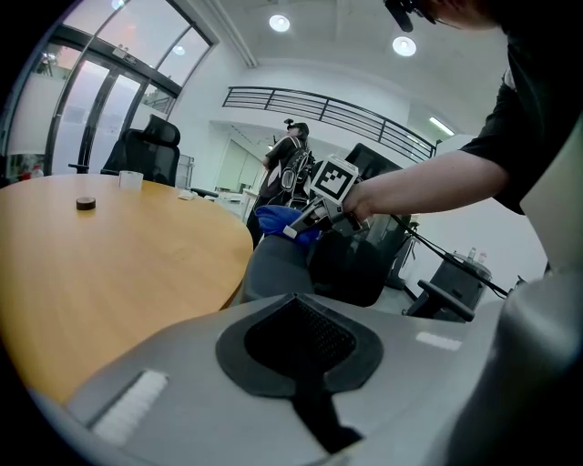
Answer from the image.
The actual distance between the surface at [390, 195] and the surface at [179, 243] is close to 0.41m.
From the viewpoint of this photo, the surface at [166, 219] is 0.29m away.
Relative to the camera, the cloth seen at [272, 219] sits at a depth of 0.30m.
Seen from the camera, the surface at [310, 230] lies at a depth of 0.31m.
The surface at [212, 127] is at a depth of 3.30m.
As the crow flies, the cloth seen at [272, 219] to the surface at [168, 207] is 0.38m.
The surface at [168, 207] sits 0.36m from the camera.
